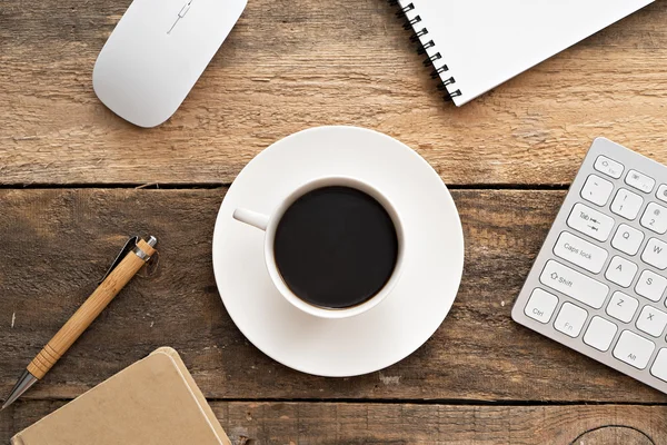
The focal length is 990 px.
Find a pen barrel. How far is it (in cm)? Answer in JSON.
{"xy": [88, 312], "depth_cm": 61.3}
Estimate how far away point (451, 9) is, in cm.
61.8
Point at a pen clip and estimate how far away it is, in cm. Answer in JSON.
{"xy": [121, 255], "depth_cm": 62.5}
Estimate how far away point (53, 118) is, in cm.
62.9
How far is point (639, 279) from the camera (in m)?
0.61
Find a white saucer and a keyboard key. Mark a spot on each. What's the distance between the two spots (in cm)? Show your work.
White saucer: at (371, 325), depth ≈ 59.5 cm
Keyboard key: at (574, 284), depth ≈ 60.9 cm
Difference in the image plane ≈ 12.7 cm
Depth difference = 60.9 − 59.5 = 1.4 cm
Distance = √(difference in the image plane² + depth difference²) = √(12.7² + 1.4²) = 12.8 cm
